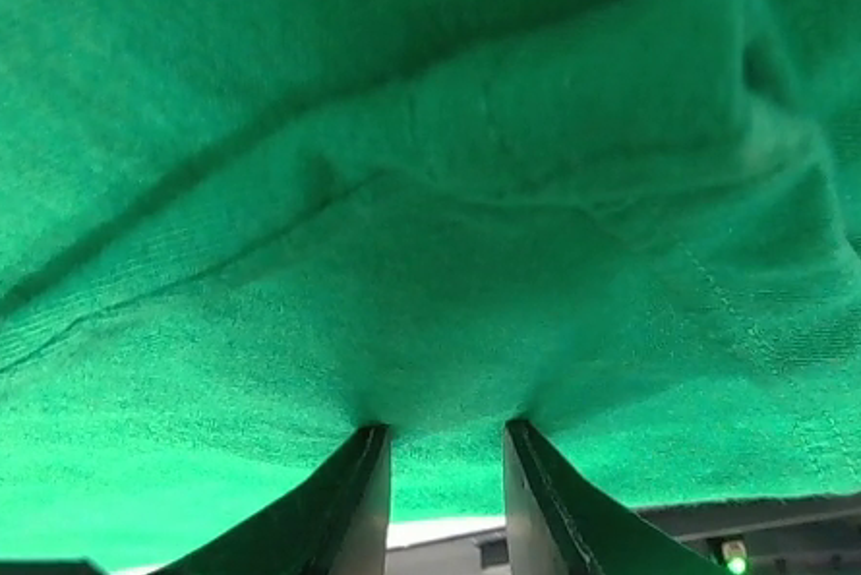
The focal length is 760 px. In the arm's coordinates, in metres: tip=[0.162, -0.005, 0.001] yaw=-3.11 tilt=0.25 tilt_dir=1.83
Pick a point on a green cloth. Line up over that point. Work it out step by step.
Green cloth: at (227, 163)
Going straight down, the gripper lands at: (443, 430)
Offset right in the image ~ -0.019 m
Offset up in the image ~ 0.085 m
Image right, in the arm's axes = (cos(yaw), sin(yaw)) = (cos(-3.11), sin(-3.11)) = (-1.000, -0.032)
Image up, in the arm's axes = (-sin(yaw), cos(yaw)) = (0.032, -1.000)
Move = offset right * image right + offset up * image up = -0.019 * (-1.000, -0.032) + 0.085 * (0.032, -1.000) = (0.022, -0.084) m
New position = tip + move = (0.162, -0.005) + (0.022, -0.084) = (0.184, -0.089) m
Length of the move = sqrt(0.022**2 + (-0.084)**2) = 0.087 m
Already lined up (within 0.02 m)? 0.087 >= 0.02, so no
